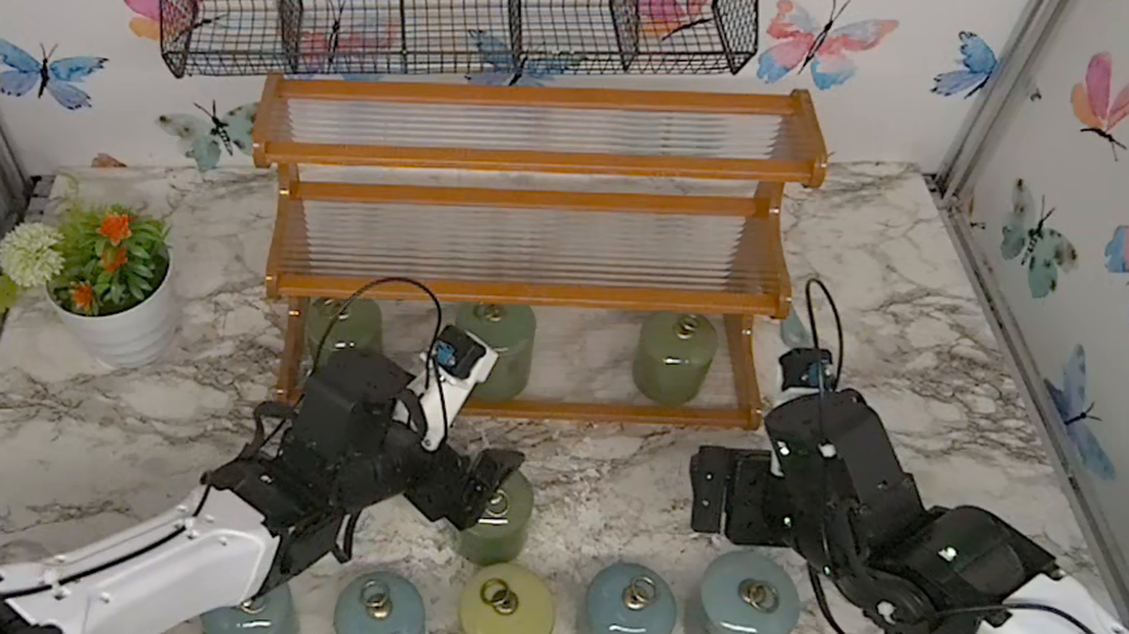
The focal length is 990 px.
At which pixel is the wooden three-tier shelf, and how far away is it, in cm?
(618, 252), 116.5 cm
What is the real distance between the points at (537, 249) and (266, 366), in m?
0.34
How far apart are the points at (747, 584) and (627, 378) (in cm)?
28.3
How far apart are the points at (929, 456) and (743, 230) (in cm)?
29.3
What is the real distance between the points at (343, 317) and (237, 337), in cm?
17.2
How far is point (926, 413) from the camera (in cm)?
102.9
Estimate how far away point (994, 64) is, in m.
1.14
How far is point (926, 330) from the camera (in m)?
1.10
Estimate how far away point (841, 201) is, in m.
1.22
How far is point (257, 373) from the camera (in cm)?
106.0
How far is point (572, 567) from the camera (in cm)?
91.9
